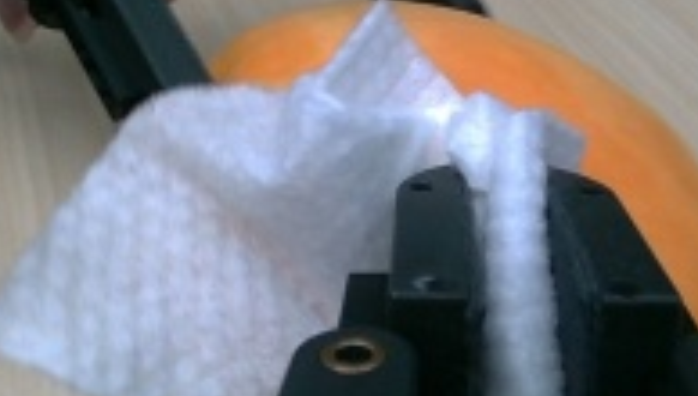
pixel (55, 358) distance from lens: 4 inches.
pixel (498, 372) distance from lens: 3 inches.
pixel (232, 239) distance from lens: 4 inches.
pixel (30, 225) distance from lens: 10 inches.
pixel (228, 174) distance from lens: 4 inches.
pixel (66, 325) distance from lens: 4 inches.
